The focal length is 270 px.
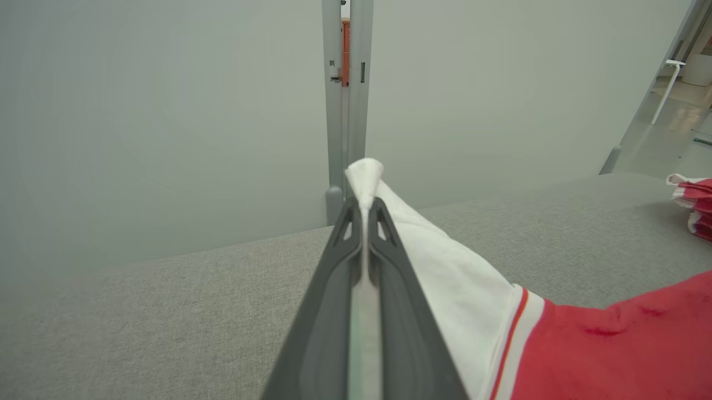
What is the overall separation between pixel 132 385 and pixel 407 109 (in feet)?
1.796

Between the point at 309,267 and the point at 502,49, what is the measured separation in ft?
1.881

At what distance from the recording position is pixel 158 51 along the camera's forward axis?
0.390m

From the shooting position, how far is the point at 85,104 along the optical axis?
391 millimetres

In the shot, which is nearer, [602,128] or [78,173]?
[78,173]

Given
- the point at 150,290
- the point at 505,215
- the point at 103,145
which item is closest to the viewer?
the point at 150,290

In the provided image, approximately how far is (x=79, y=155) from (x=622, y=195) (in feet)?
2.765

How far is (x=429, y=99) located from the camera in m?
0.556

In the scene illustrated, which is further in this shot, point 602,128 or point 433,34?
point 602,128

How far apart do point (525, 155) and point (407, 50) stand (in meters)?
0.466

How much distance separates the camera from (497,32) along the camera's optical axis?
0.523 meters

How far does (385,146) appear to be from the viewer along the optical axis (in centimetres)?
58.6

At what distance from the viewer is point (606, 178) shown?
434 millimetres

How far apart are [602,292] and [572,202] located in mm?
170

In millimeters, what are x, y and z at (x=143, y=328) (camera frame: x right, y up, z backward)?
(-165, -107, -200)

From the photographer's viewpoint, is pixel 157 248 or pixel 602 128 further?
pixel 602 128

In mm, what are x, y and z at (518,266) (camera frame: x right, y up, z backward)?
(152, -73, -254)

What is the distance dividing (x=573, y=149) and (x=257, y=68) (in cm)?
87.1

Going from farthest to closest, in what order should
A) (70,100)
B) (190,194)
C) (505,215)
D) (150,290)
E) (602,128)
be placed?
(602,128) > (190,194) > (70,100) > (505,215) > (150,290)

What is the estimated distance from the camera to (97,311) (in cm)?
21.3

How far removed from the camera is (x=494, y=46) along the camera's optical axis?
0.537 meters

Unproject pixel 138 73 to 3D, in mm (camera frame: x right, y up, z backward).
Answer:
(-331, 176, -395)

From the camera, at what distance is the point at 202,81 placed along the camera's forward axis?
1.403 feet
